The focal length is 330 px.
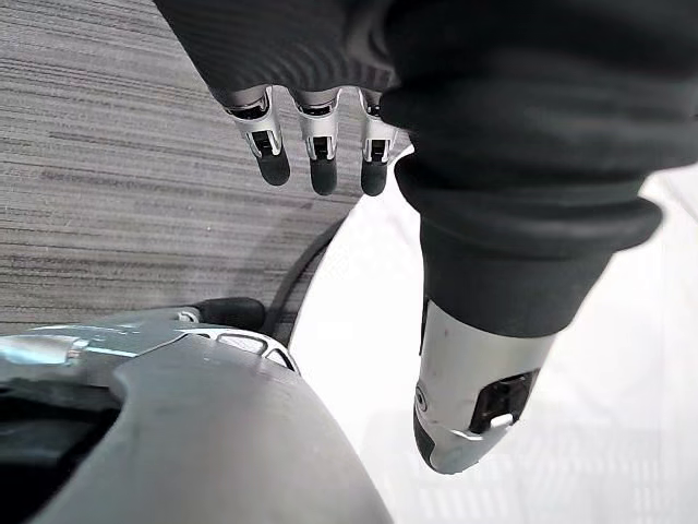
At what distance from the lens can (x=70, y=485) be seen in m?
0.084

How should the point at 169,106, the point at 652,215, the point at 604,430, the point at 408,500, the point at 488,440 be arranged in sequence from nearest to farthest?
the point at 652,215 < the point at 488,440 < the point at 408,500 < the point at 604,430 < the point at 169,106

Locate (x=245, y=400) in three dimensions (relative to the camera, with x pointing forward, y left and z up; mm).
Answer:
(134, 46, -52)

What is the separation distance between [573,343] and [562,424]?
81 millimetres

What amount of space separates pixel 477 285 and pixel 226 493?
0.287 feet

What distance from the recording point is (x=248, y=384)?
0.148 meters

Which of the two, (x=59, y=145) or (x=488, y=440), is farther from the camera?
(x=59, y=145)

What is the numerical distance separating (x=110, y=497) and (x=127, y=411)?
3.7 cm

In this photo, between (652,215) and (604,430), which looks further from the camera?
(604,430)

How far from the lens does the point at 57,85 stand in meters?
0.520

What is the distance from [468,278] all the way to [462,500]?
29.8 centimetres

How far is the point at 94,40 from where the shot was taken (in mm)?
541

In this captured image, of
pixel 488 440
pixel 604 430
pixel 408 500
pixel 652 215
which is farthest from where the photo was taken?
pixel 604 430

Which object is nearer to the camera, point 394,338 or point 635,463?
point 394,338

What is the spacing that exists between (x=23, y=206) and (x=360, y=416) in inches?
23.62

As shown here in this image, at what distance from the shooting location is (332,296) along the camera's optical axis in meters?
0.254

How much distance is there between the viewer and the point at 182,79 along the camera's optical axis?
57.4cm

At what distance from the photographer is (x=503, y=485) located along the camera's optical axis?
0.296 meters

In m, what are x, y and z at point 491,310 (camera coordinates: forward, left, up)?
(0.064, -0.026, -0.007)

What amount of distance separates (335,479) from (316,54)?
0.473 ft

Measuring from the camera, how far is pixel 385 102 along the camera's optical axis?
0.062m

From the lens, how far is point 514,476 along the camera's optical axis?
0.988 feet

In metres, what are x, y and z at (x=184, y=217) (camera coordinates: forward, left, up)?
(0.555, 0.292, 0.091)
